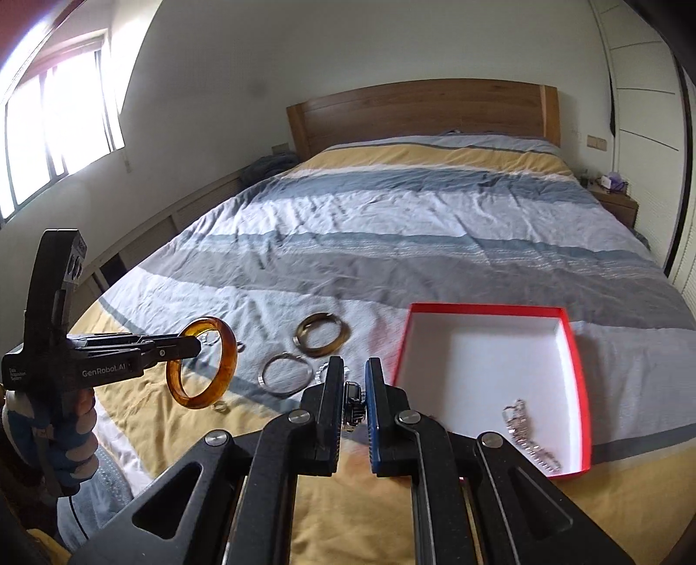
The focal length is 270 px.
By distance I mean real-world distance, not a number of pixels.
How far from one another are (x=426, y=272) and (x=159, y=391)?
49.2 cm

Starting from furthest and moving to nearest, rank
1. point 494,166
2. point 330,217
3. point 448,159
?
point 448,159 > point 494,166 > point 330,217

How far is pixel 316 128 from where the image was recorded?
165.4 centimetres

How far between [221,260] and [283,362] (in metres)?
0.459

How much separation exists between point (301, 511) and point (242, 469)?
0.201 m

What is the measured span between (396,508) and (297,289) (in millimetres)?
379

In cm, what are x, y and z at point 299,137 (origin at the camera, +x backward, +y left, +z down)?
(-173.4, 41.4, -118.9)

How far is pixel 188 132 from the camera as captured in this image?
1308mm

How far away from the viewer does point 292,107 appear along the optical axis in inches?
62.39

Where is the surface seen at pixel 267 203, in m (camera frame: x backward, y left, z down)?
(-1.057, 0.371, -0.396)

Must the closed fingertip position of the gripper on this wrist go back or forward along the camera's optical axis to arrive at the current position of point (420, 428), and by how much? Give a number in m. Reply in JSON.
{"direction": "back", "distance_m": 0.055}

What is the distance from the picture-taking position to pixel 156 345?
0.500 ft

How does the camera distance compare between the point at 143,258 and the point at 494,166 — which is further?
the point at 143,258

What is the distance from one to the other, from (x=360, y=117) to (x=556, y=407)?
1850 mm

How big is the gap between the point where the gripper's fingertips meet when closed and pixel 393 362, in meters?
0.198

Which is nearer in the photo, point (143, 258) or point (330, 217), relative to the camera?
point (330, 217)

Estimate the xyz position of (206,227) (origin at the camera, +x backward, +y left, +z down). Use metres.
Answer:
(-0.942, 0.594, -0.280)

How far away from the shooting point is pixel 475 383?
268 mm

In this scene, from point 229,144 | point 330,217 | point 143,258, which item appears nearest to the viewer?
point 330,217

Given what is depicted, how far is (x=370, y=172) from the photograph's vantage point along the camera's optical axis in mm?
1128

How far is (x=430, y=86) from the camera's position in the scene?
4.007 feet

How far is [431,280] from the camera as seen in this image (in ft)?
1.413

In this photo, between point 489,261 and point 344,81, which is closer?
point 489,261

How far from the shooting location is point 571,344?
0.748 feet

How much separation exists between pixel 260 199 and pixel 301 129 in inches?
37.54

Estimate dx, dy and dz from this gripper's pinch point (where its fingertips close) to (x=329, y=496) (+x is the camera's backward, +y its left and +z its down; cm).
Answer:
(-7.2, 2.5, 15.2)

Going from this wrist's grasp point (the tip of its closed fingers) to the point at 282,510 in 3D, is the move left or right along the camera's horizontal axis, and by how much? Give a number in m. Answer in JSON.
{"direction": "left", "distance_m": 0.017}
